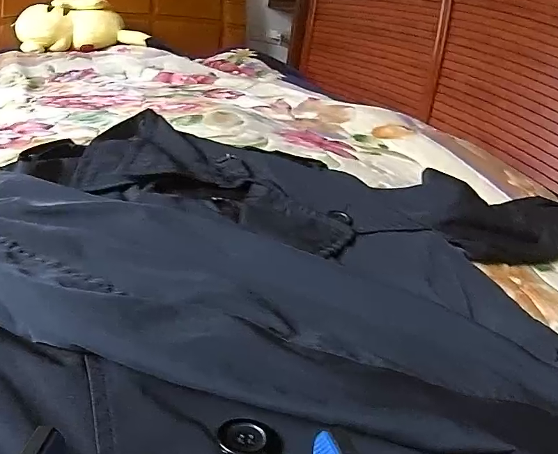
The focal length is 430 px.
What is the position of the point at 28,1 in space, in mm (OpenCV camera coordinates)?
(-845, -910, 1256)

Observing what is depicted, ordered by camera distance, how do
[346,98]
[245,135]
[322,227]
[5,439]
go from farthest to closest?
[346,98] > [245,135] > [322,227] > [5,439]

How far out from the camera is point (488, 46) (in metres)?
0.898

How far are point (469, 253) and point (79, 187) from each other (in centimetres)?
36.3

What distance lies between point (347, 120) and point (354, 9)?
744 mm

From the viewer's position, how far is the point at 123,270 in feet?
0.762

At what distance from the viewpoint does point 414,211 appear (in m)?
0.427

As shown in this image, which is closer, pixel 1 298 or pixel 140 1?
pixel 1 298

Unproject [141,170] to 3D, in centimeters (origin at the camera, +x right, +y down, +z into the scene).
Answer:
(-12.0, -5.3, 37.0)

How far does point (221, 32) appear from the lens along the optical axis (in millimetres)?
1687

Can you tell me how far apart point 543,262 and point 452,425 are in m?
0.397

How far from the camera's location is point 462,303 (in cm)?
31.4

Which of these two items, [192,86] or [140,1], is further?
[140,1]

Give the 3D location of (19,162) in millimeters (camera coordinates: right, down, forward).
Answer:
(-229, -70, 339)

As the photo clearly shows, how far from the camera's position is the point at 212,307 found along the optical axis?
0.708 ft

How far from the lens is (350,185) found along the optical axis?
0.446m

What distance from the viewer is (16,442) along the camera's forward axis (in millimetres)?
121

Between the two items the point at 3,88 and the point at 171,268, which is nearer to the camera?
the point at 171,268

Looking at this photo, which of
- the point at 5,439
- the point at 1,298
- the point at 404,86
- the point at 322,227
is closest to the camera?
the point at 5,439

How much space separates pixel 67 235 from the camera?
0.252 m

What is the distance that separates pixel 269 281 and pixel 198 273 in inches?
1.66

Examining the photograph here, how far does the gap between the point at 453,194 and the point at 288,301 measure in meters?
0.285

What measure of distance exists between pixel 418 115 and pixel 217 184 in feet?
2.968
